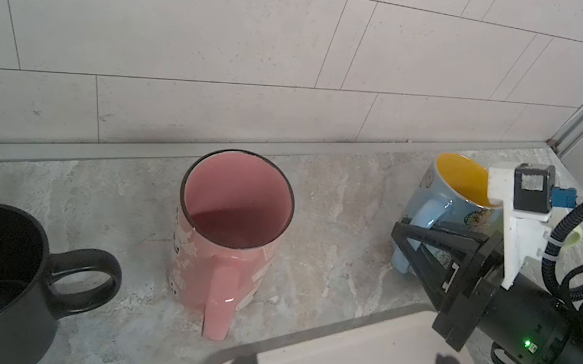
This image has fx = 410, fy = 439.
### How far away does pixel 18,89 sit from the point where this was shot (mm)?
About 418 millimeters.

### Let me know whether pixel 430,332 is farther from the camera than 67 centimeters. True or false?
False.

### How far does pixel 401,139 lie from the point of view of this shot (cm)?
Pixel 401,139 sits about 63.4 centimeters away.

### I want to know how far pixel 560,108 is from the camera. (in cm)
Depth: 68.4 centimeters.

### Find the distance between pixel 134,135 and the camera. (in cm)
49.3 centimeters.

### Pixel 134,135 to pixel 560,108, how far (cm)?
About 69.2 centimeters, straight-line.

